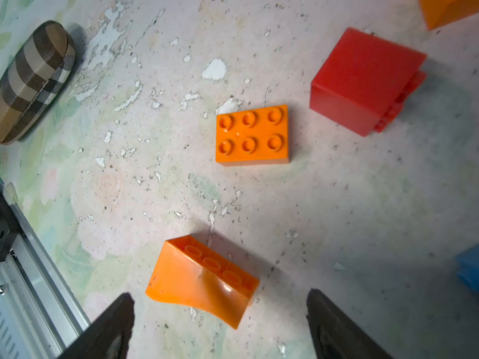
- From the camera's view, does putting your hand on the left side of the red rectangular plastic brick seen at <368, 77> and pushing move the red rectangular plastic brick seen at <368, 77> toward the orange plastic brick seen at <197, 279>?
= no
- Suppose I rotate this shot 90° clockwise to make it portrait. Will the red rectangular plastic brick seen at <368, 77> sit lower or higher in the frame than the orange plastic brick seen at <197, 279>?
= lower
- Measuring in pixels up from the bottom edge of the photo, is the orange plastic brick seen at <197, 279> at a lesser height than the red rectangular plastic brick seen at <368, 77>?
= yes
